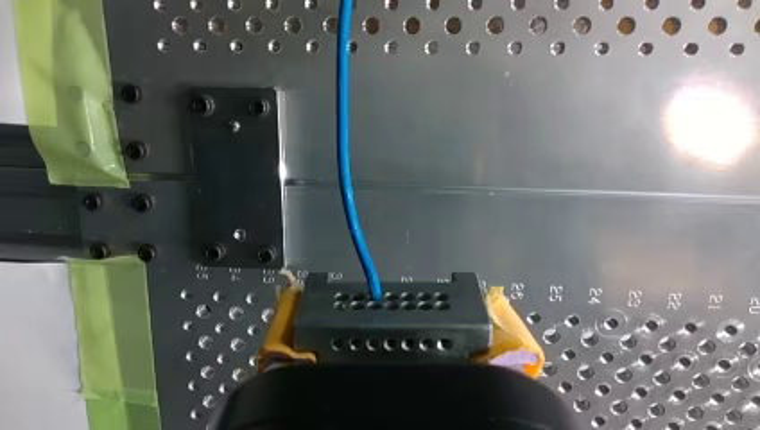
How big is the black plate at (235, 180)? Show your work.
Physical span ≈ 9.7 cm
Opposite edges: (232, 89), (236, 266)
Span in pixels = √((236 − 232)² + (266 − 89)²) = 177 px
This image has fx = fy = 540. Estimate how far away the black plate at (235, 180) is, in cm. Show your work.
Depth = focal length × physical span / span in pixels = 540 × 9.7 / 177 = 29.6 cm
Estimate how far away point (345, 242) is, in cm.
29.9
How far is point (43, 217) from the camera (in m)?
0.322
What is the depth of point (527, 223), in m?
0.283
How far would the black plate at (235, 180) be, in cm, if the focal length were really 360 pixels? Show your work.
Depth = focal length × physical span / span in pixels = 360 × 9.7 / 177 = 19.7 cm
